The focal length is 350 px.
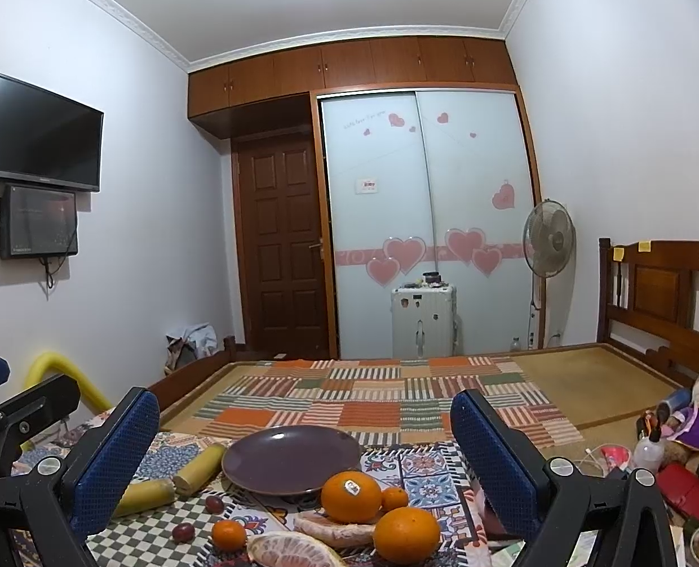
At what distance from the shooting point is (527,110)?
6.796ft

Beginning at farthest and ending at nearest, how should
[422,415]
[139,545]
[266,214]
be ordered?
[266,214] > [422,415] > [139,545]

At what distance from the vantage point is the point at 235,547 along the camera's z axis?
256mm

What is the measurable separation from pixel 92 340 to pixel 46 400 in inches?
65.27

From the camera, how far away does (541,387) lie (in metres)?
1.049

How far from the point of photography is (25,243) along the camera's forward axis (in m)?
0.886

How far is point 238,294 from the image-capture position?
3052 mm

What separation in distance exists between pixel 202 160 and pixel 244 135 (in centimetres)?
55.4

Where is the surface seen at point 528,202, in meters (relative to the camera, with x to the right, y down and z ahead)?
(1.264, -0.565, 2.167)

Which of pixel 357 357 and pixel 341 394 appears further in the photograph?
pixel 357 357

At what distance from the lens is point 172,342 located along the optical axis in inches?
78.45

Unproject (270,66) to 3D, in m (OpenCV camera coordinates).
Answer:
(-0.545, -1.665, 2.241)

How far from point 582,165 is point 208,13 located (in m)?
2.460

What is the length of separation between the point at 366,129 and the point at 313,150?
2.495ft

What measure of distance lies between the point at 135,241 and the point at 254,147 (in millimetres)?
1625

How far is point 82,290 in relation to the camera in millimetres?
1279

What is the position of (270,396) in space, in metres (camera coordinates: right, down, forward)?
(-0.271, 0.400, 1.162)

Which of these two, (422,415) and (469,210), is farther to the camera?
(469,210)

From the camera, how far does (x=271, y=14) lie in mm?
1822

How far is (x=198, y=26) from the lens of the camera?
69.85 inches

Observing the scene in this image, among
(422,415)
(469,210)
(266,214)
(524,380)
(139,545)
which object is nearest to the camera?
(139,545)

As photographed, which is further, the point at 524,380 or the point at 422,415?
the point at 524,380

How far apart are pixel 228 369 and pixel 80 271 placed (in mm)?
859
